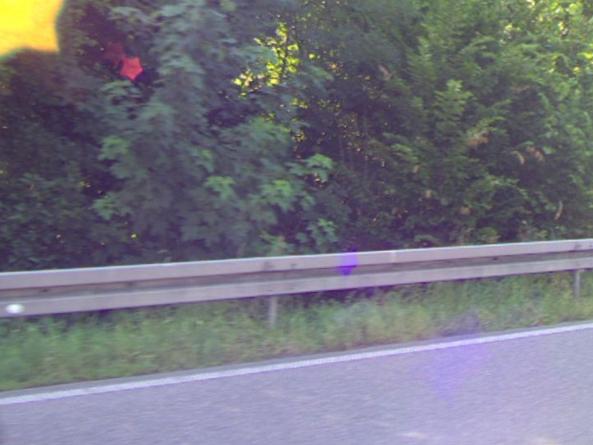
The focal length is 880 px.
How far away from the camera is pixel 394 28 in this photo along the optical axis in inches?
455

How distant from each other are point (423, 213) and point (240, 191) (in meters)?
3.16

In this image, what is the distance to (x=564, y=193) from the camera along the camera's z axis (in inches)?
453

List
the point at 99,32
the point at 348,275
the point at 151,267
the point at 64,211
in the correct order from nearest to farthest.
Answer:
the point at 64,211
the point at 151,267
the point at 348,275
the point at 99,32

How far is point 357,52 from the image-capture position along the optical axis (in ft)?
36.0

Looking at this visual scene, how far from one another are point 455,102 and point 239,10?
3.16m

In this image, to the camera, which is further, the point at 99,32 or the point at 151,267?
the point at 99,32

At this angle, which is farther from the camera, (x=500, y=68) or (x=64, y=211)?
(x=500, y=68)

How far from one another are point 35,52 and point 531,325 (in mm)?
5708

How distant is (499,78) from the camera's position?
10863 millimetres

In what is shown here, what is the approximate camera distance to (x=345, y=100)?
1138cm

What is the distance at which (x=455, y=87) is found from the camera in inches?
393

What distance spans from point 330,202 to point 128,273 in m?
7.84

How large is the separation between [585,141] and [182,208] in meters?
5.57

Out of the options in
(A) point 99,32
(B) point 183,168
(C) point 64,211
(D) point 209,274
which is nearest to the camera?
(C) point 64,211

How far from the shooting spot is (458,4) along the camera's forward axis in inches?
423

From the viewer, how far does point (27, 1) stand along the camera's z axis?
832 centimetres

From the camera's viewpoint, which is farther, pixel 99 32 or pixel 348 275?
pixel 99 32

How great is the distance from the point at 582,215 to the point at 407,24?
3426mm

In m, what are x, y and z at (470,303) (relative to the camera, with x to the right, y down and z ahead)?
(1.61, 0.71, 8.37)

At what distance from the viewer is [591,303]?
9093 mm

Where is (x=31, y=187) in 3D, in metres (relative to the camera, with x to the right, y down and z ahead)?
(-0.91, -0.12, 2.95)

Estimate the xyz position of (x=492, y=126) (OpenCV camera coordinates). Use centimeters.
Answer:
(243, -116, 1113)
